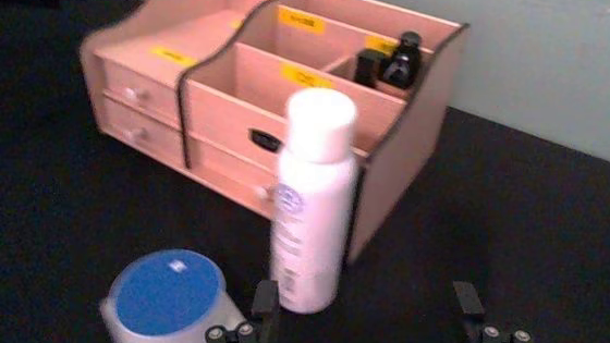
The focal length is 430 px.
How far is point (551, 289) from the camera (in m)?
0.326
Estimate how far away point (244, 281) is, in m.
0.297
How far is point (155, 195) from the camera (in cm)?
35.2
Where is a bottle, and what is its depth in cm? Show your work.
Position in the image: (310, 219)
Edges: (275, 195), (352, 206)
Size in pixels = √((352 − 275)² + (206 − 195)²) = 78 px
Physical size ≈ 4.4 cm
Depth = focal length × physical size / size in pixels = 430 × 4.4 / 78 = 24.3 cm
